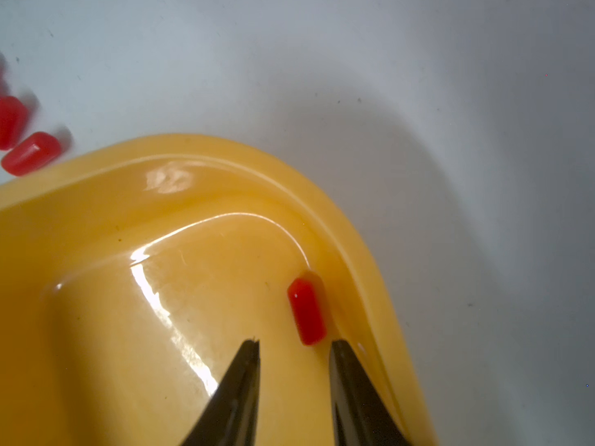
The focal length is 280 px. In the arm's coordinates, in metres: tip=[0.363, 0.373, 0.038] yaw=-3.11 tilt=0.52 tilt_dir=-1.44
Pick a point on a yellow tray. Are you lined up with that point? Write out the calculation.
Yellow tray: at (87, 288)
Where the gripper would land: (293, 333)
Gap right in the picture: about -0.089 m
Gap up in the picture: about 0.015 m
Picture right, in the arm's axes = (cos(yaw), sin(yaw)) = (cos(-3.11), sin(-3.11)) = (-1.000, -0.032)
Picture up, in the arm's axes = (-sin(yaw), cos(yaw)) = (0.032, -1.000)
Move = gap right * picture right + gap up * picture up = -0.089 * (-1.000, -0.032) + 0.015 * (0.032, -1.000) = (0.089, -0.012) m
Target = tip + move = (0.363, 0.373) + (0.089, -0.012) = (0.452, 0.361) m
Distance to move = sqrt(0.089^2 + (-0.012)^2) = 0.090 m
Lined up (within 0.02 m)? 0.090 >= 0.02, so no
